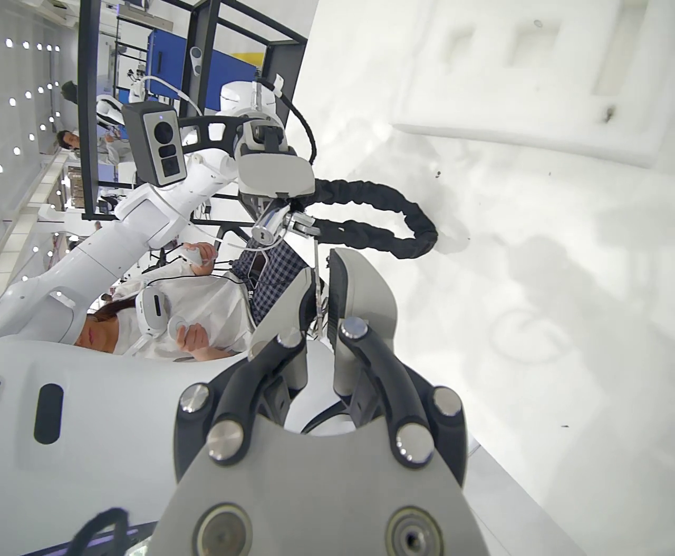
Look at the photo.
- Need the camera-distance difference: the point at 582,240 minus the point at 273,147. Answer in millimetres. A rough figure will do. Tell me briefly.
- Around 41 millimetres deeper.
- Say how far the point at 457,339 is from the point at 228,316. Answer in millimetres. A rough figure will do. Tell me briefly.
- Somewhere around 745 millimetres.
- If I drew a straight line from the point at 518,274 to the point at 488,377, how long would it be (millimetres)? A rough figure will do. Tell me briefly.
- 146 millimetres or so.
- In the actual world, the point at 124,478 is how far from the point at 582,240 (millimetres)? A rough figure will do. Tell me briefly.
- Just about 566 millimetres.
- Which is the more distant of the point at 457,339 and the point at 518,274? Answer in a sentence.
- It would be the point at 457,339.
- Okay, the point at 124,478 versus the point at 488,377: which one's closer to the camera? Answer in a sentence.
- The nearer one is the point at 124,478.
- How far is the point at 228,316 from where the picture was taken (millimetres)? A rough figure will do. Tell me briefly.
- Close to 870 millimetres.
